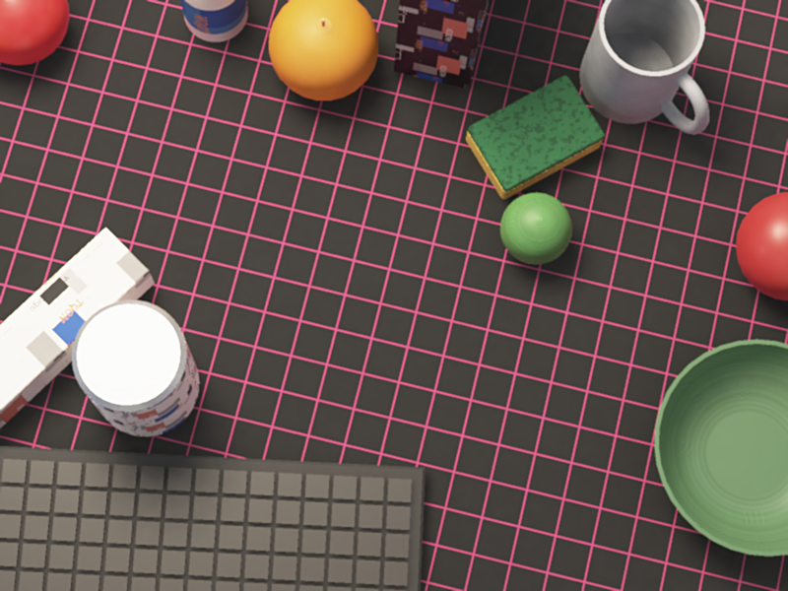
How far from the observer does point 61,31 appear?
47.68 inches

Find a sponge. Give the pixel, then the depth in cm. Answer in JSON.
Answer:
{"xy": [534, 137], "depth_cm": 121.7}

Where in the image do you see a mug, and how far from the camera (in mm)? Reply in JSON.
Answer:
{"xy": [645, 48], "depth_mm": 1259}

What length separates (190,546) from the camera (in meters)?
1.150

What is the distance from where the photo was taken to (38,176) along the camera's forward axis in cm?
122.5

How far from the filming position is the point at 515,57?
125.9 centimetres

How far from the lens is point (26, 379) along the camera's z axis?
1.151m

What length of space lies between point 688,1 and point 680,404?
0.282 meters

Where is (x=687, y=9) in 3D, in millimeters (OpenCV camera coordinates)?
(206, -202, 1182)

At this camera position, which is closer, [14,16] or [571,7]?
[14,16]

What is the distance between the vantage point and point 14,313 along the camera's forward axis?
116.2cm

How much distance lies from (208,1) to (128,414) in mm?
304

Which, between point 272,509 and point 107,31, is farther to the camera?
point 107,31

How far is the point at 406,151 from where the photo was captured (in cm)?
123.8

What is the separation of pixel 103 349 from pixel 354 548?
8.79 inches

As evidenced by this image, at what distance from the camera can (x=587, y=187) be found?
48.66 inches

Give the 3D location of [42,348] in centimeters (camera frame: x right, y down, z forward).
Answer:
(-24.2, 3.6, 115.6)

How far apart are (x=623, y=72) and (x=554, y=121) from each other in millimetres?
77
